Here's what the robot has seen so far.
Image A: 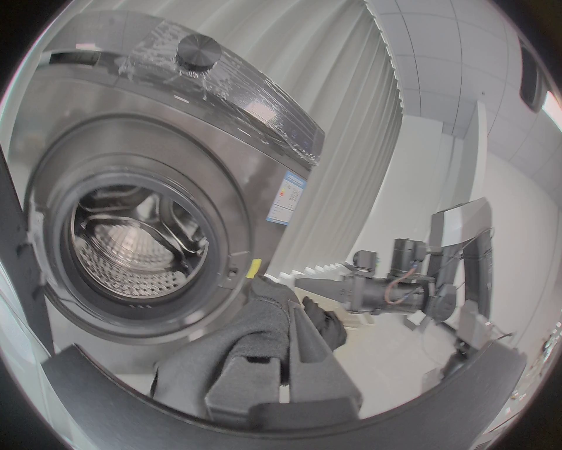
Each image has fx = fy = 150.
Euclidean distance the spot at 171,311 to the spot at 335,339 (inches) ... 20
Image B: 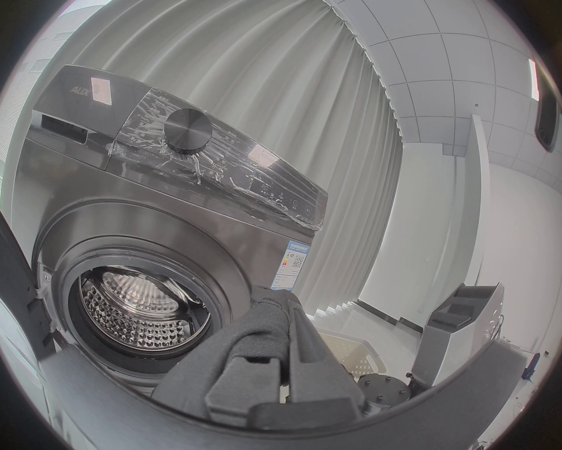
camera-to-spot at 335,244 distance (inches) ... 49
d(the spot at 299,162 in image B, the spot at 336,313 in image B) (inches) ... 67
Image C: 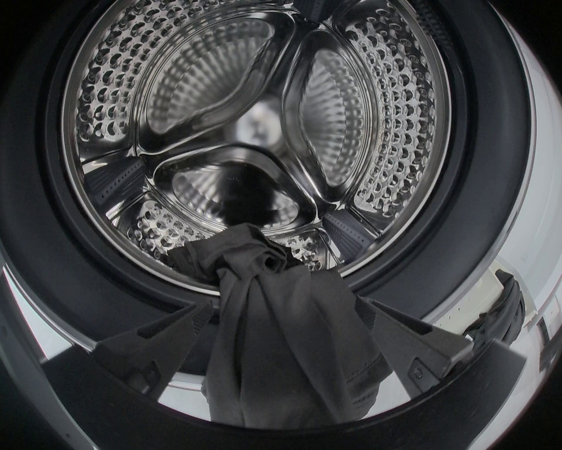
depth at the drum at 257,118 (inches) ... 8
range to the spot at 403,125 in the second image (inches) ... 69
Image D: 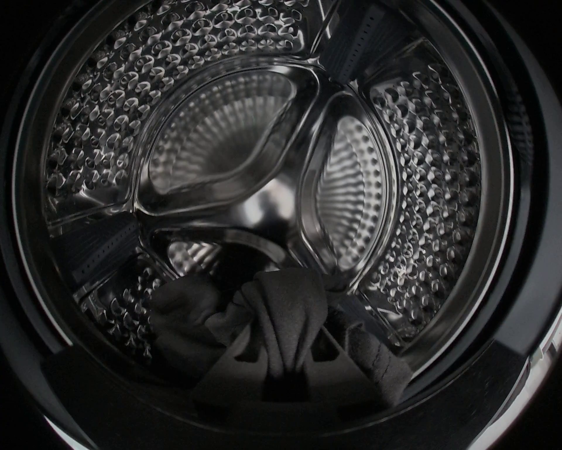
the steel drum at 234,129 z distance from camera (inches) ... 8
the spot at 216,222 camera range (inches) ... 9
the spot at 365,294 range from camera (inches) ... 11
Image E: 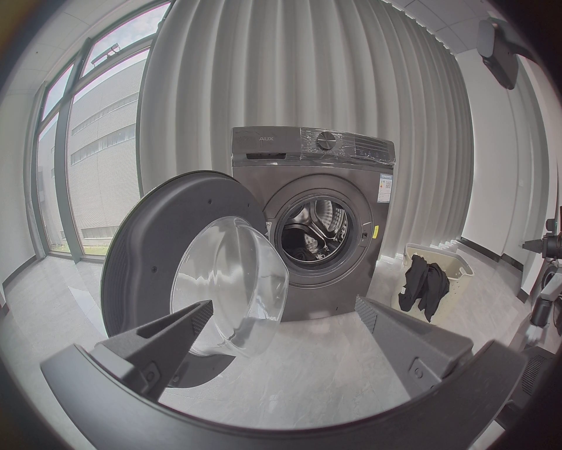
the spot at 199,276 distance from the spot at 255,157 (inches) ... 14
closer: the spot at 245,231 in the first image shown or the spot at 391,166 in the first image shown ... spot at 245,231 in the first image shown
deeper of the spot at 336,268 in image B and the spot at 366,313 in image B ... spot at 366,313 in image B
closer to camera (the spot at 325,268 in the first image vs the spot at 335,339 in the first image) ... spot at 335,339 in the first image
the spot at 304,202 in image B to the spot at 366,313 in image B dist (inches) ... 93
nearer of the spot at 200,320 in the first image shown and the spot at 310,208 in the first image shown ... spot at 200,320 in the first image shown
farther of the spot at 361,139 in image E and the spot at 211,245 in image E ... spot at 361,139 in image E
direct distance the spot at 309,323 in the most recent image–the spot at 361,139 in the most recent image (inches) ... 33
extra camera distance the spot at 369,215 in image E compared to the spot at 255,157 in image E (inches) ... 4
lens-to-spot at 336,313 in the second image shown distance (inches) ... 63
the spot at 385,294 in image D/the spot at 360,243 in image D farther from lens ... spot at 360,243 in image D
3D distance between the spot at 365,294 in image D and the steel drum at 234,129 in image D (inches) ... 15
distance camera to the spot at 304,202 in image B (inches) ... 11
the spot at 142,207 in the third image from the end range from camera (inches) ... 9
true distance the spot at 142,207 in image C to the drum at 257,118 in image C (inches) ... 10
